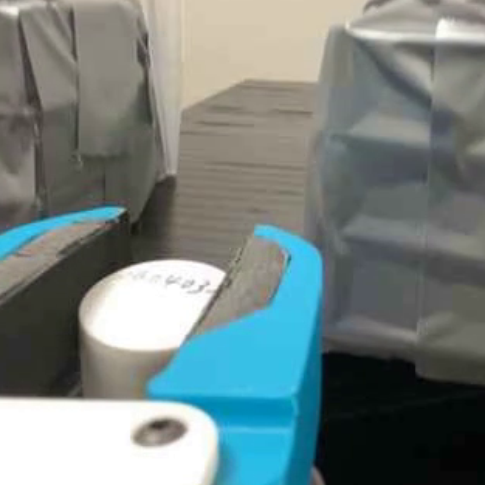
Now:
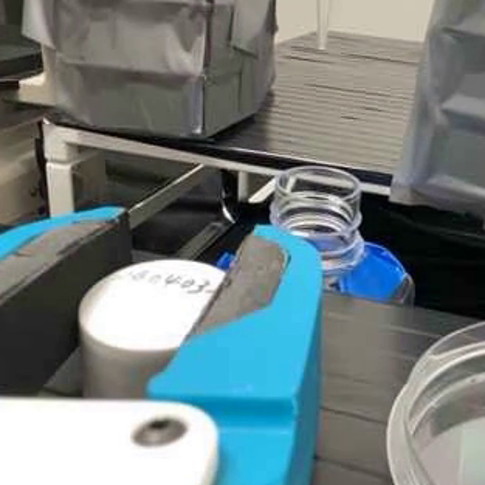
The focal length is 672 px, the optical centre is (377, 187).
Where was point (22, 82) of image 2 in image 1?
out of view
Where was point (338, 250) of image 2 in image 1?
hidden
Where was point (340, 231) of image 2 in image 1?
hidden
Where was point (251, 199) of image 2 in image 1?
hidden
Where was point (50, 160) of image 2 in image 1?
out of view
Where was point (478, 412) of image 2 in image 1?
out of view
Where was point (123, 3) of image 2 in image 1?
out of view
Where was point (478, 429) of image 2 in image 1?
out of view
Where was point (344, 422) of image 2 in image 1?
out of view
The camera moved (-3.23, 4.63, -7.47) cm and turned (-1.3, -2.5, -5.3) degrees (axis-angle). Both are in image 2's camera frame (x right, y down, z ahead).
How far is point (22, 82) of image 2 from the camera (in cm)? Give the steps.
Match in image 1: out of view, so can't triangulate
Depth by eye ≈ 40.2 cm
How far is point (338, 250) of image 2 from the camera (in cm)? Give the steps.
Match in image 1: hidden, so can't triangulate
Depth by eye ≈ 26.5 cm
